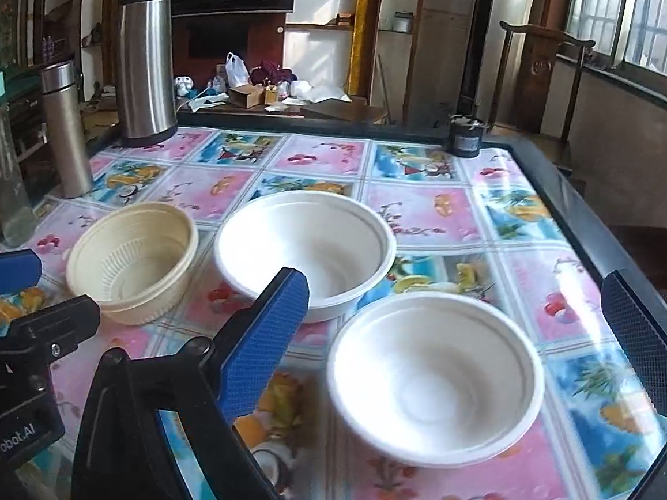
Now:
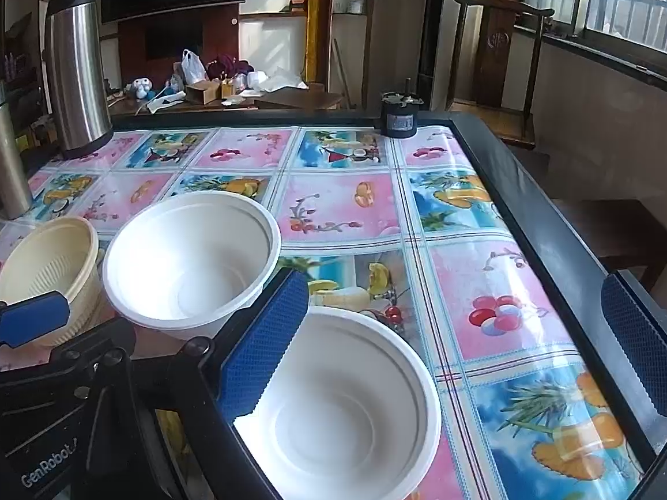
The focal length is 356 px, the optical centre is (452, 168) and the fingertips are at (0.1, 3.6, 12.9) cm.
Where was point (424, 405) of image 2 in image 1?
[532, 373]
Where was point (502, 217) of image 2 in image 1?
[562, 231]
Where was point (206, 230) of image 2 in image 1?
[311, 226]
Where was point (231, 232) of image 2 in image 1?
[336, 230]
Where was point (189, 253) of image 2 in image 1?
[295, 245]
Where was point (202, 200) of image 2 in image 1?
[306, 198]
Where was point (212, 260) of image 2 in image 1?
[315, 253]
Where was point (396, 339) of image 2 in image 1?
[504, 317]
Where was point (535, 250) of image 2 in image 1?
[591, 259]
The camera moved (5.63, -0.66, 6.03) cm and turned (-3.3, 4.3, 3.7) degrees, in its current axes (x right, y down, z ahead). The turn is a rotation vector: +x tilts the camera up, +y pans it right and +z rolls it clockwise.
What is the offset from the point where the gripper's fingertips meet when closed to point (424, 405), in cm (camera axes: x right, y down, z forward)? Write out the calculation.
Same point in image 1: (532, 373)
Lens distortion: too large to triangulate
Estimated depth ≈ 14.8 cm
Right of the camera ≈ -1.4 cm
Down from the camera ≈ 11.8 cm
From the fingertips = (right, down, depth) - fingertips = (-1.4, 11.8, 14.8) - (0.1, 3.6, 12.9) = (-1.5, 8.2, 1.9) cm
Is that point where the fingertips would close? no
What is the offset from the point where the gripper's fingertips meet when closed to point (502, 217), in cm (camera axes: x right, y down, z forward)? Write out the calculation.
Same point in image 1: (562, 231)
Lens distortion: too large to triangulate
Estimated depth ≈ 38.4 cm
Right of the camera ≈ 5.5 cm
Down from the camera ≈ 5.4 cm
From the fingertips = (right, down, depth) - fingertips = (5.5, 5.4, 38.4) - (0.1, 3.6, 12.9) = (5.4, 1.8, 25.5) cm
Is that point where the fingertips would close? no
